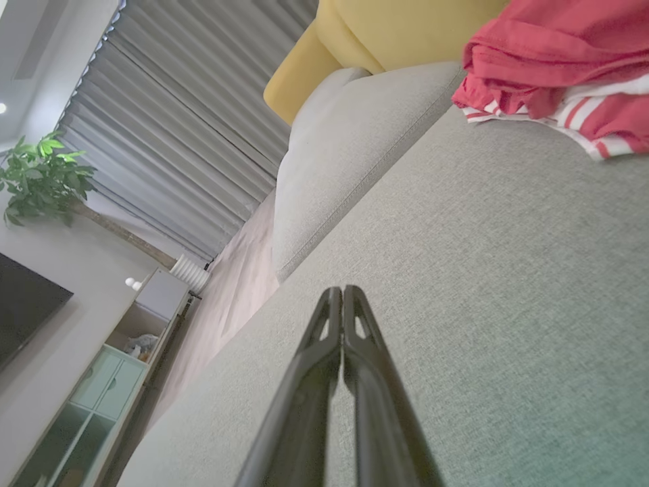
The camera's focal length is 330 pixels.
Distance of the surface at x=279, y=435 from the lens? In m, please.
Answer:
Estimated at 0.056 m.
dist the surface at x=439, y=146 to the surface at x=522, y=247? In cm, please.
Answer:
roughly 18.4 cm
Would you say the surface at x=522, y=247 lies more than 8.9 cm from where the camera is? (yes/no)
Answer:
yes
